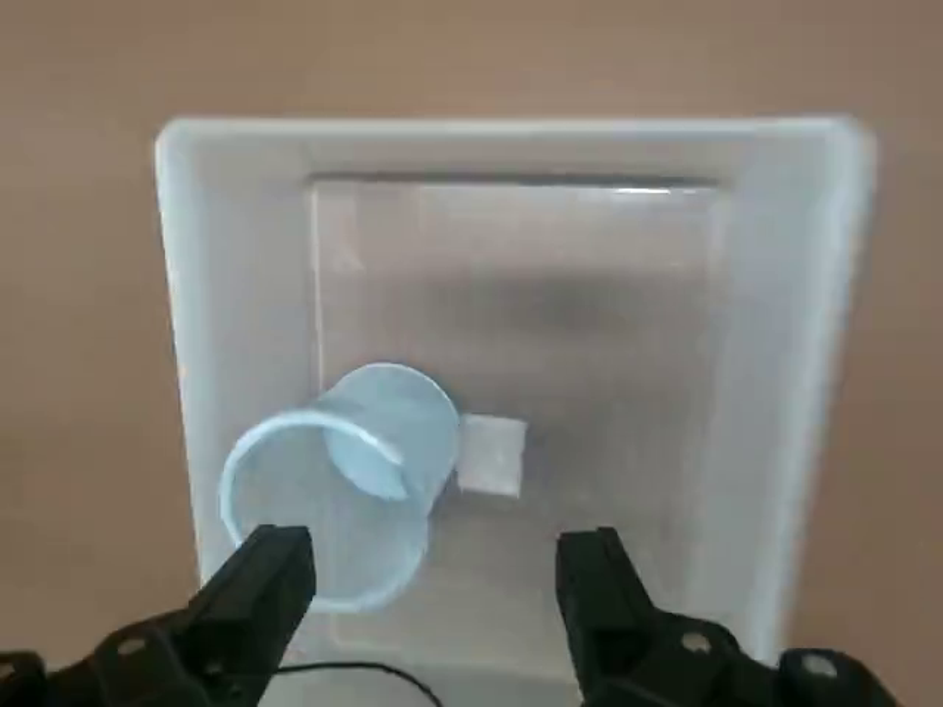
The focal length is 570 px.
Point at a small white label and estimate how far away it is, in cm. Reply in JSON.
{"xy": [489, 455], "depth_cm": 32.1}
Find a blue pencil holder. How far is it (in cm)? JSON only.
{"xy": [355, 488], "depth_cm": 33.8}
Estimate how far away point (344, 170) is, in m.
0.295
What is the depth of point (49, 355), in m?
0.354
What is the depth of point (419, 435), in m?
0.261
